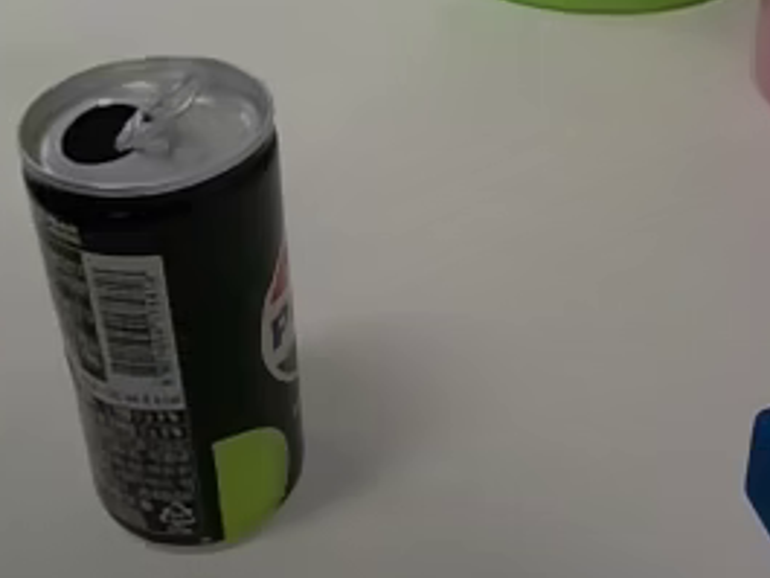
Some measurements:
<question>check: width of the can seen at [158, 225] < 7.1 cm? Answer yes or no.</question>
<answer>yes</answer>
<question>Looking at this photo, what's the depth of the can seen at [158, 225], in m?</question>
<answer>0.217 m</answer>
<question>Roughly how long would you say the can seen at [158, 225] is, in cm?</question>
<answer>11.1 cm</answer>
